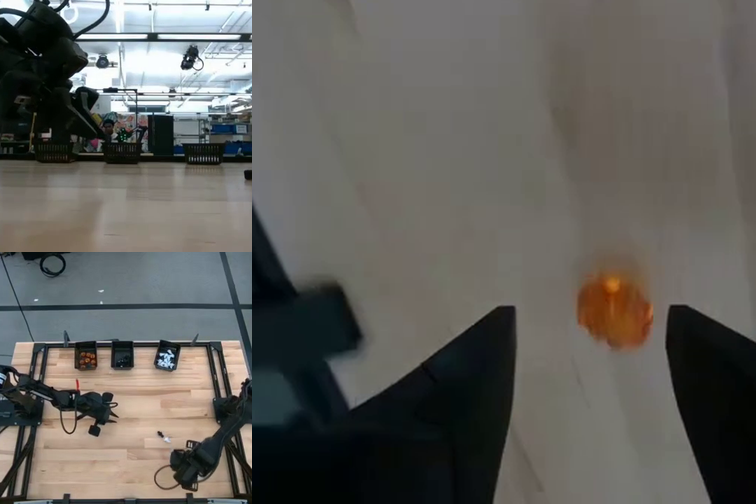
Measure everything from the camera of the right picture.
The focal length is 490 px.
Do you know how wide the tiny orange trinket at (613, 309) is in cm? 2.3 cm
